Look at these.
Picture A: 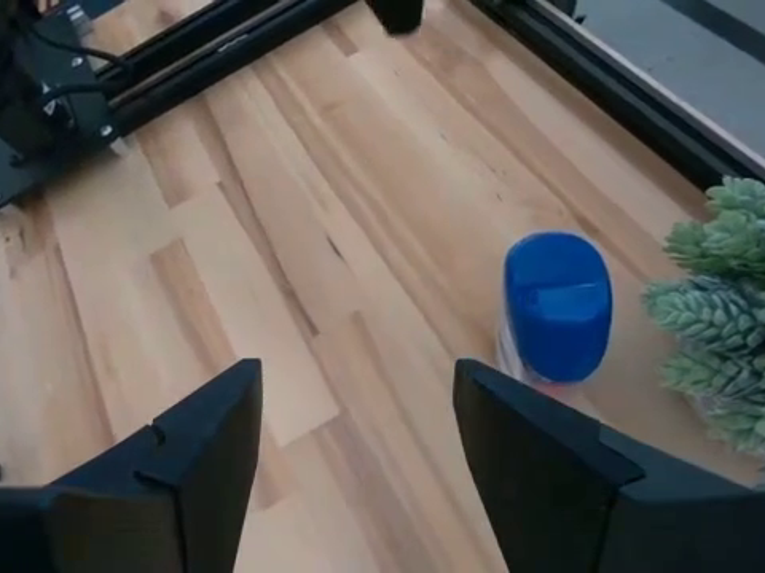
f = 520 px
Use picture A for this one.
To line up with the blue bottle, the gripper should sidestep right.
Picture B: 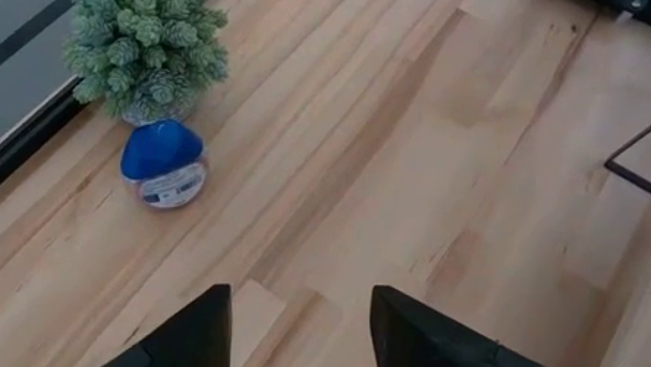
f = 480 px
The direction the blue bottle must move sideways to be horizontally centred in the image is right.
